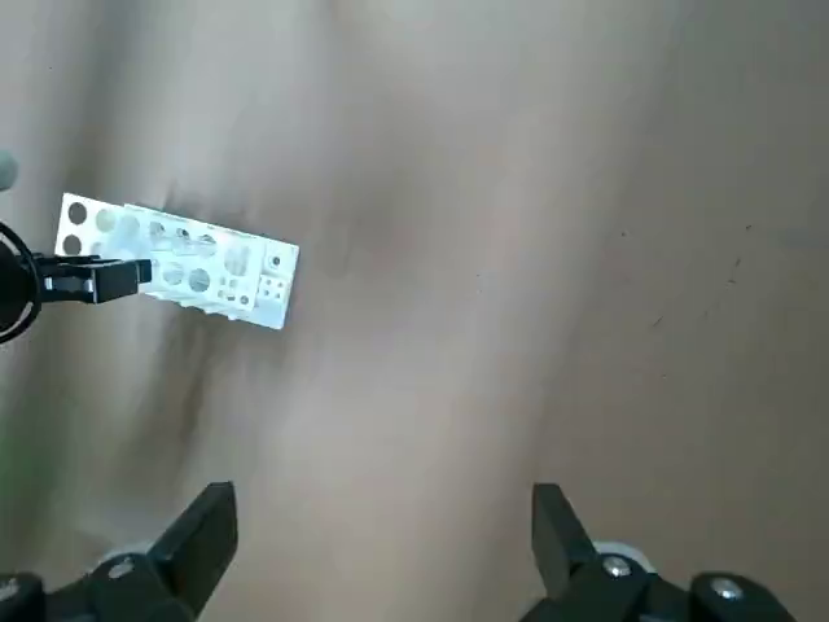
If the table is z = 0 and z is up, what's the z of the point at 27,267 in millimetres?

It's 214 millimeters up.

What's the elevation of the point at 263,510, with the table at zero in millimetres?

It's 0 millimeters up.

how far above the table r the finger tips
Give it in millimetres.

The tips are 403 millimeters up.

